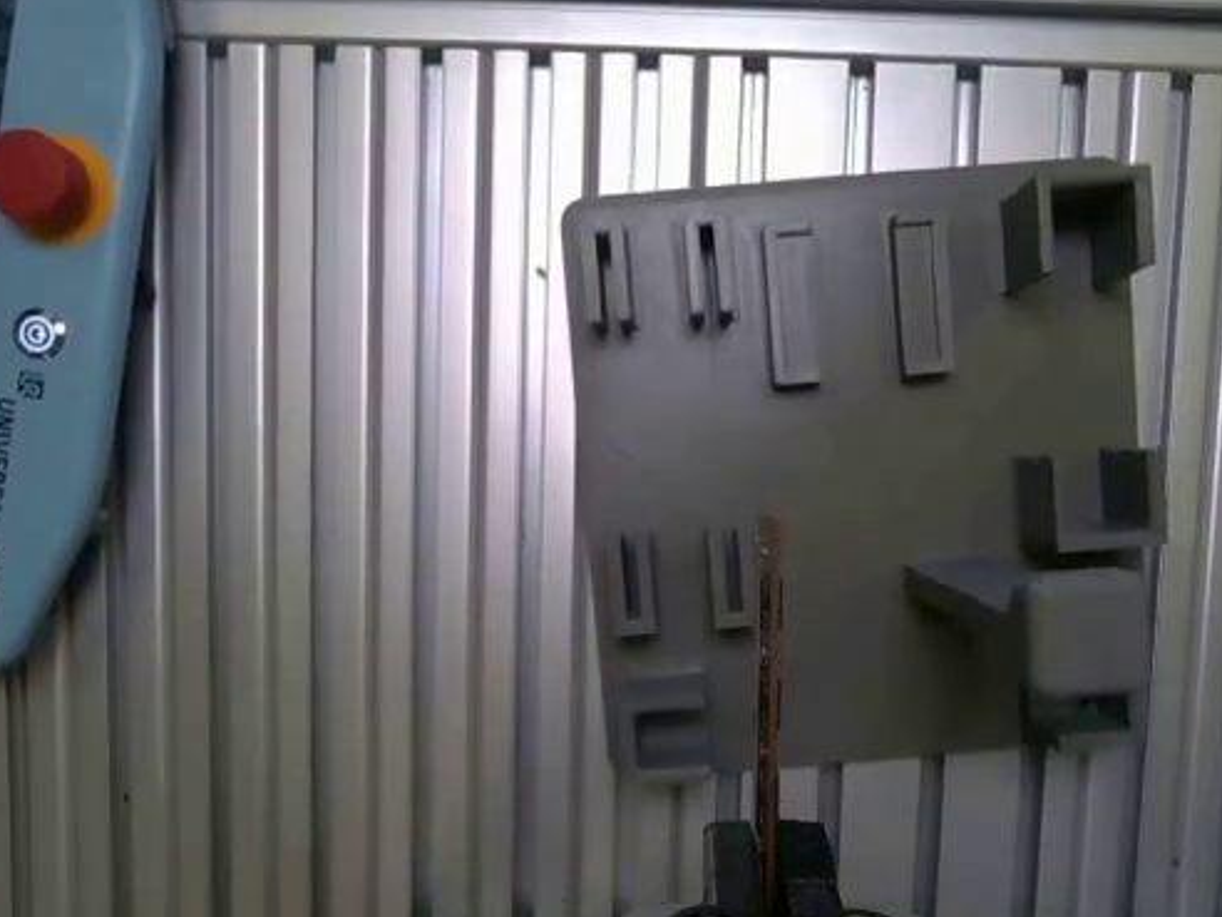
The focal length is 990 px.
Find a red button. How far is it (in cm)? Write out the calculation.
Location: (31, 177)
Opposite edges: (3, 214), (68, 149)
Size in pixels = sqrt((68 - 3)^2 + (214 - 149)^2) = 92 px
Real size: about 2.9 cm
Distance = focal length * real size / size in pixels = 990 * 2.9 / 92 = 31.2 cm
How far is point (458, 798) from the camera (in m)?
0.379
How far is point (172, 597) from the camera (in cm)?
37.4
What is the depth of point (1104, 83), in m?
0.360
